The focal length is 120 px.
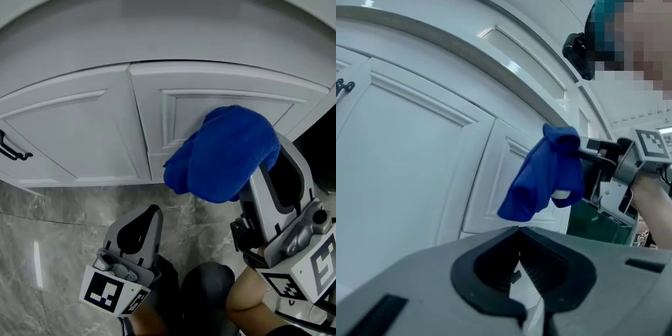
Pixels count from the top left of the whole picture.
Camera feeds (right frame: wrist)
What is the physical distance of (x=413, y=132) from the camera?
16.6cm

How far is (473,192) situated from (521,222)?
13.3 cm

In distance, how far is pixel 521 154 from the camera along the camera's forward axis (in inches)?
10.60

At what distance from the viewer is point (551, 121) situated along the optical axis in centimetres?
33.6

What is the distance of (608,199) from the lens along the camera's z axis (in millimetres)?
128

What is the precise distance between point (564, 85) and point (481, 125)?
2.41 metres

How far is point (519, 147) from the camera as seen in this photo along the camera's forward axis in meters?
0.26

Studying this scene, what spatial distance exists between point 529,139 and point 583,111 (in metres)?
2.76

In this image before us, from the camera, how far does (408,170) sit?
0.522 ft

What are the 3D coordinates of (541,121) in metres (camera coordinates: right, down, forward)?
(0.108, -0.137, 0.322)

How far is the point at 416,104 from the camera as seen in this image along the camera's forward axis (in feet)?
0.55

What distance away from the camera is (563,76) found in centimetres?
161.6

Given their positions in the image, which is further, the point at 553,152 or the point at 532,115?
the point at 532,115

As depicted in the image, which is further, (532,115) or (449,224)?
(532,115)

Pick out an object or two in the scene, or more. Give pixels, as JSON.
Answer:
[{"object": "cloth", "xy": [546, 174]}, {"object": "dark green container", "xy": [602, 218]}]

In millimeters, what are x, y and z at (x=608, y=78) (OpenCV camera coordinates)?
(1929, -1762, 1443)

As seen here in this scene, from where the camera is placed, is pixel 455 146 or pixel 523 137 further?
pixel 523 137

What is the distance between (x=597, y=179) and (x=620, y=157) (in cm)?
5.4
